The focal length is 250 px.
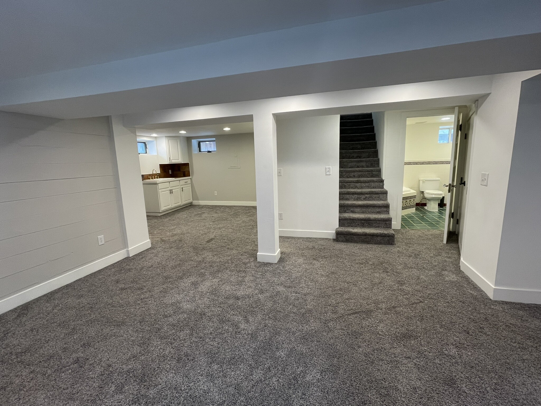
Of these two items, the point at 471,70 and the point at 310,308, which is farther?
the point at 310,308

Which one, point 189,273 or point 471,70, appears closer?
point 471,70

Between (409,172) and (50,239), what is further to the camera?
(409,172)

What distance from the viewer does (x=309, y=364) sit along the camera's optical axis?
63.1 inches

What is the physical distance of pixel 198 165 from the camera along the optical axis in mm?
7121

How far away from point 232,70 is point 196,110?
189 centimetres

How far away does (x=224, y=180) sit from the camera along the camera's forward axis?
704 centimetres

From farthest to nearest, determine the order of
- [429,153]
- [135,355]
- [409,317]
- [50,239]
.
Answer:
[429,153] > [50,239] > [409,317] > [135,355]

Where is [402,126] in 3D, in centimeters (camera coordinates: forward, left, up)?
(423, -226, 131)

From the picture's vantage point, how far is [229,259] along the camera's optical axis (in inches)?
132

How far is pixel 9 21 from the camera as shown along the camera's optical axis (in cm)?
112

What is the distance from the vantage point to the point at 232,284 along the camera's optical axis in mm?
2682

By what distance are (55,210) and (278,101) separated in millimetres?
2747

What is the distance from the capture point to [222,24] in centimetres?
123

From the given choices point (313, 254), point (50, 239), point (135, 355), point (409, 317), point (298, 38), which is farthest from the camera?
point (313, 254)

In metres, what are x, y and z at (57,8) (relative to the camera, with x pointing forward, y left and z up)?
(1.04, 0.89, 0.82)

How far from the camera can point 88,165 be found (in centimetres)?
304

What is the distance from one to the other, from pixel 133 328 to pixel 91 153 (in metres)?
2.27

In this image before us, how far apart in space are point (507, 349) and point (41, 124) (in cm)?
444

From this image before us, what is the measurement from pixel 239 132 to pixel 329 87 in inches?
196

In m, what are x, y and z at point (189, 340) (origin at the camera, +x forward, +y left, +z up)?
(1.86, 0.61, -1.03)

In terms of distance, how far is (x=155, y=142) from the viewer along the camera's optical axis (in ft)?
21.6

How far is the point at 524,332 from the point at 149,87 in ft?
10.4
